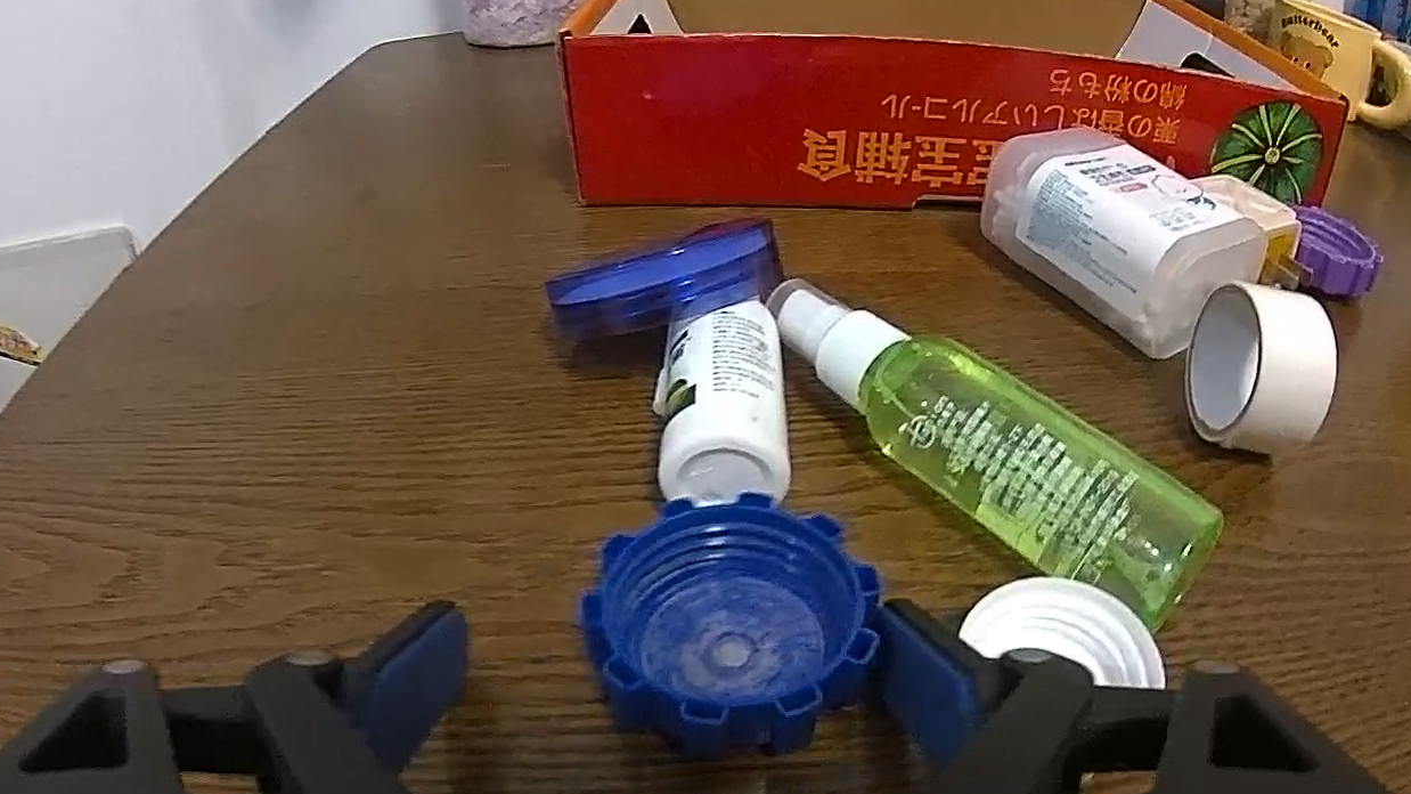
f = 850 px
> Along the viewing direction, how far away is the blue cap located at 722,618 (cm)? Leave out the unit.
14.8
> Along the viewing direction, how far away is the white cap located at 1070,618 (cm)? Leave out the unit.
14.3
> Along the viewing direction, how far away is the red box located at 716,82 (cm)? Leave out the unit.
29.1
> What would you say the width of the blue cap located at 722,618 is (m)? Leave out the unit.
0.049
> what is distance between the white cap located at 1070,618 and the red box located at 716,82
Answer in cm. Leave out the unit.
22.2
